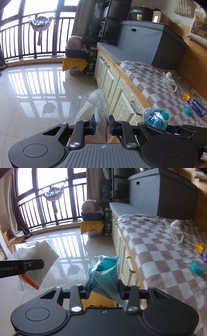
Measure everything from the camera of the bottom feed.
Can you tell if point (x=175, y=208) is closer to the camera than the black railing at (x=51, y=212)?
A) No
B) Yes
B) Yes

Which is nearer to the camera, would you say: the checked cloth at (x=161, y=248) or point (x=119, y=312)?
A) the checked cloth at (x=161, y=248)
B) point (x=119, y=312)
B) point (x=119, y=312)

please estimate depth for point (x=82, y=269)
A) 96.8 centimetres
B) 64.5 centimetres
A) 96.8 centimetres

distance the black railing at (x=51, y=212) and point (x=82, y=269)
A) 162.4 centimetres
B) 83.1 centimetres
A) 162.4 centimetres

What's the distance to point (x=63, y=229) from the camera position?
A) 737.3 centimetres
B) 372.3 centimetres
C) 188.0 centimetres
C) 188.0 centimetres

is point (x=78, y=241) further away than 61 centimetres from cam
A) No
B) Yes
B) Yes

